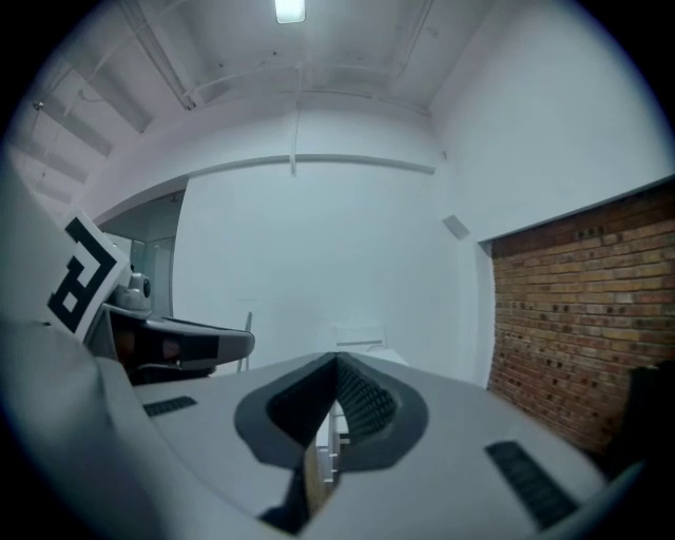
What's the z-distance of the spot at [355, 314] from the camera? In cm, please. A rough figure will do. Digits only.
103
What distance separates the spot at [286, 287] from the spot at [355, 314]? In cm, please. A rough figure will do. Digits only.
49
From the viewpoint of this shot, is the spot at [232, 217] under 70 cm away? (yes/no)
no
From this vantage point, how far off is the spot at [429, 237]? In cm, please. A rough figure will do. Digits only.
114
How far is the spot at [214, 233] from me, looking through this camera? In cm, please. A rough figure will do. Digits only.
98
